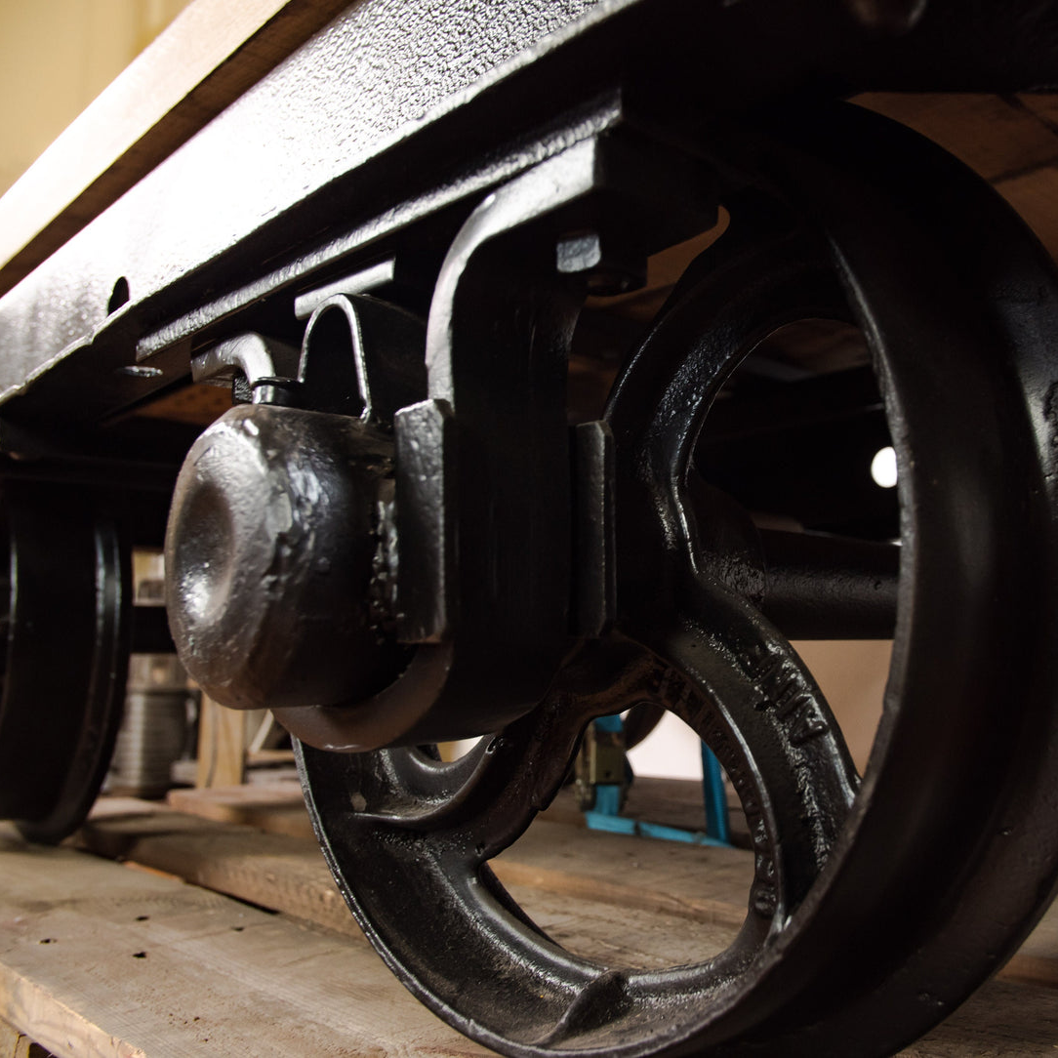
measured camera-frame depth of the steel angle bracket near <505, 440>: 57.4 cm
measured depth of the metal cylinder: 172.6 cm
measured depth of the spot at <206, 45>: 67.4 cm
